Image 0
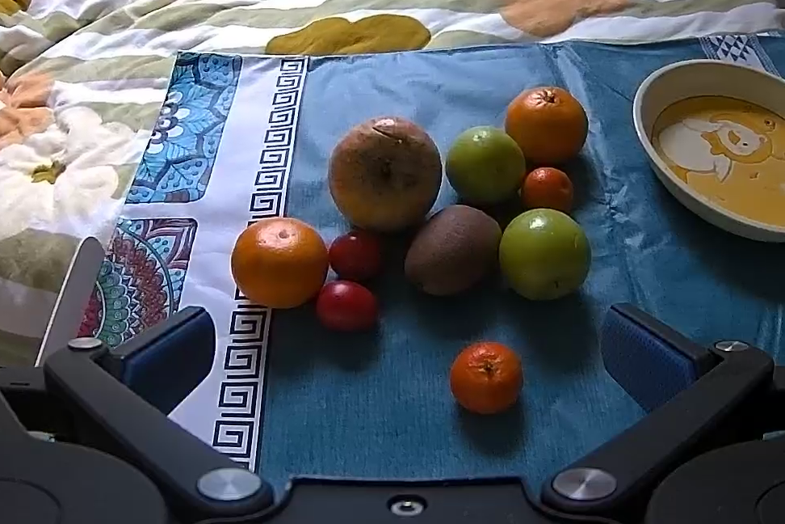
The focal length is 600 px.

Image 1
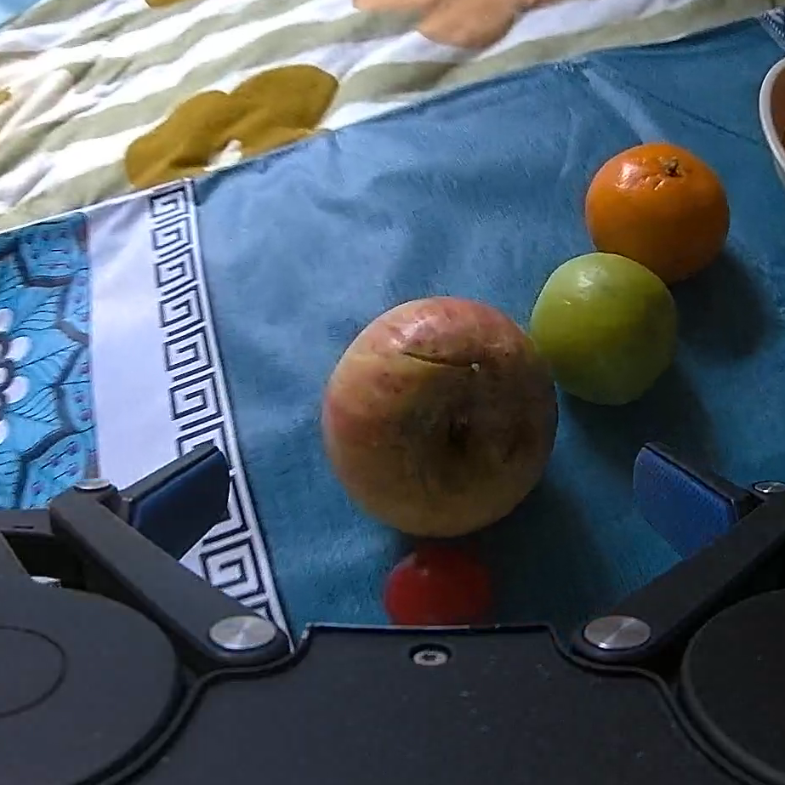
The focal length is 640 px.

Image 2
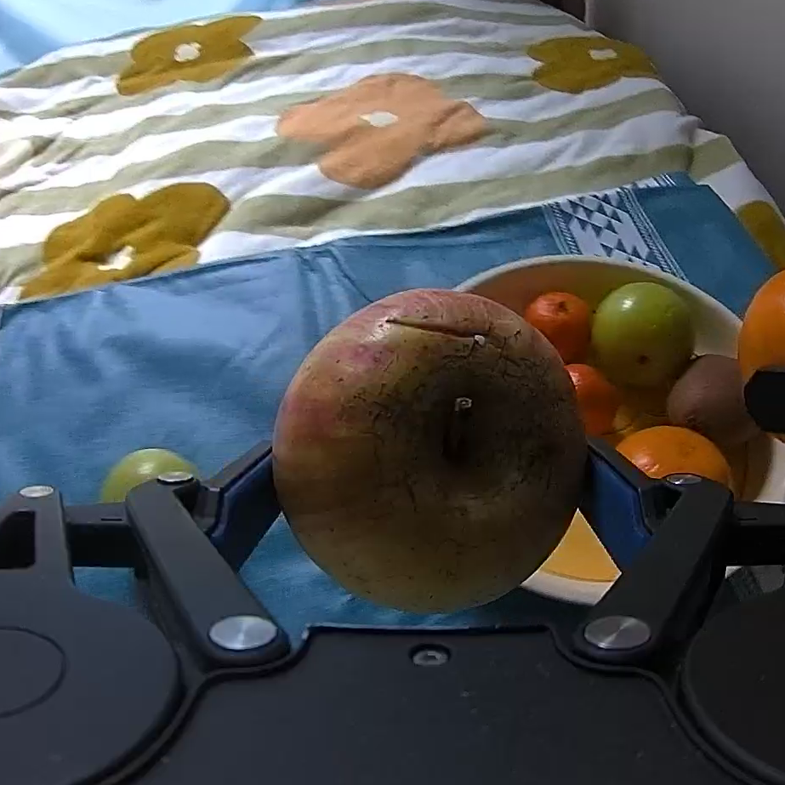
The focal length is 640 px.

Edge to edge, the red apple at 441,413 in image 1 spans 6.9 centimetres.
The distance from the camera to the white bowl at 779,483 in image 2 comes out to 25.7 centimetres.
